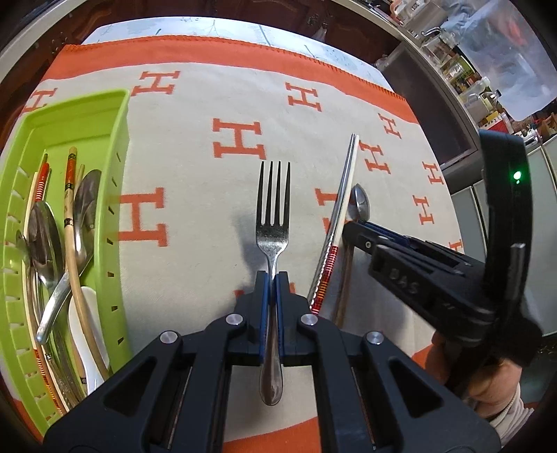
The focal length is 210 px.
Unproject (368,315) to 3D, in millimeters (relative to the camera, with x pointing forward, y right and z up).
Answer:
(176, 90, -91)

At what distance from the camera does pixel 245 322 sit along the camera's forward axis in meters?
0.077

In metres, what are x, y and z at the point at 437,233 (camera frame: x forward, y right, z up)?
(0.262, 0.254, -0.022)

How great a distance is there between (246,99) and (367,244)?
18.4 cm

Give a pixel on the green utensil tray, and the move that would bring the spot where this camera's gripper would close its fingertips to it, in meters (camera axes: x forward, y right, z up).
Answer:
(118, 181), offset (-0.006, -0.113, 0.063)

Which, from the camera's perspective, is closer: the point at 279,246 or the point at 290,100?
the point at 279,246

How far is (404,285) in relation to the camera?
0.087m

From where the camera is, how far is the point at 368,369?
2.05 inches

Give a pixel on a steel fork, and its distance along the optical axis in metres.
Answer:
(272, 236), 0.135 metres

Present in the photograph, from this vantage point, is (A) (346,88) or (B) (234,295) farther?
(A) (346,88)

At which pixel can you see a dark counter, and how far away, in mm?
(428, 114), 582 mm

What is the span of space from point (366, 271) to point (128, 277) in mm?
202

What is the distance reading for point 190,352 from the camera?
0.206 feet

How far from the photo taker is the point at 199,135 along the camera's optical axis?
0.559 ft

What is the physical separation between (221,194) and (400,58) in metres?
1.012

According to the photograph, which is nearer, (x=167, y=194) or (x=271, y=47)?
(x=167, y=194)

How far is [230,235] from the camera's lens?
0.509 ft

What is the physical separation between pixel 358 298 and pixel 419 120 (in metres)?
0.809

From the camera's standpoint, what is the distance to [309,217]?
184 mm

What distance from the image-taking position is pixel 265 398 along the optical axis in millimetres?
90
